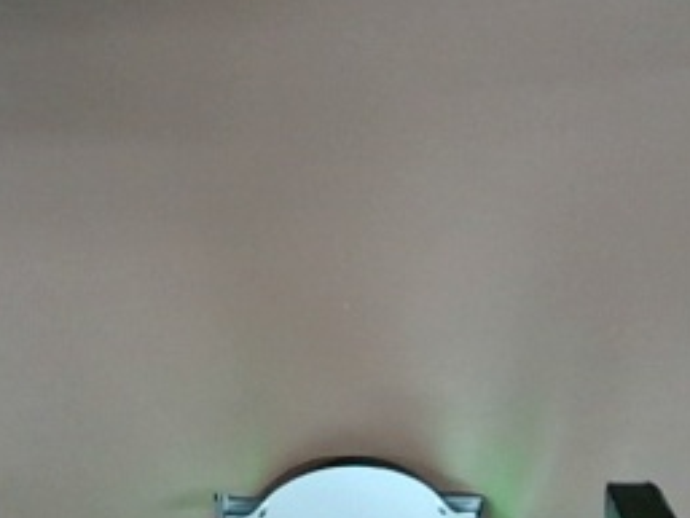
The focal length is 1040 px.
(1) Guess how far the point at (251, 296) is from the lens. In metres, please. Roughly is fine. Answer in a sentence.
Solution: The camera sees the point at (251, 296) at a depth of 0.65 metres.
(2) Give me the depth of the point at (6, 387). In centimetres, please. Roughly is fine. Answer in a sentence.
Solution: Relative to the camera, the point at (6, 387) sits at a depth of 69 centimetres.
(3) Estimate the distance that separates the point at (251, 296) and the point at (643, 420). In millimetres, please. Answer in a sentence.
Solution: A straight line from the point at (251, 296) to the point at (643, 420) would be 282 millimetres long.
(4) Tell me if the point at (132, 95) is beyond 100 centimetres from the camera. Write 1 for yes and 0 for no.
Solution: 0
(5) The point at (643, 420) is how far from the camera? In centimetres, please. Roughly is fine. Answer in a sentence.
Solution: The camera sees the point at (643, 420) at a depth of 72 centimetres.
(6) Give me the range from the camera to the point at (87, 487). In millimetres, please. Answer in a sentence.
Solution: Relative to the camera, the point at (87, 487) sits at a depth of 743 millimetres.
